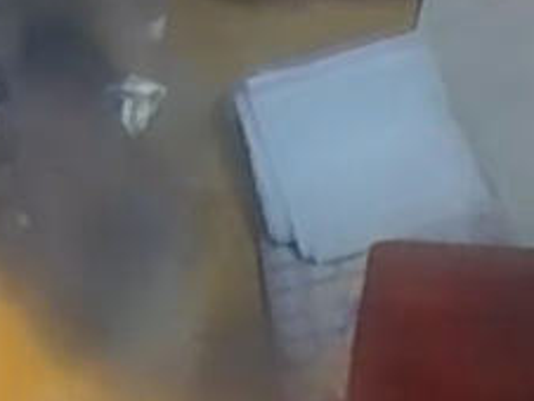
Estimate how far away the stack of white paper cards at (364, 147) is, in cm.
77.8
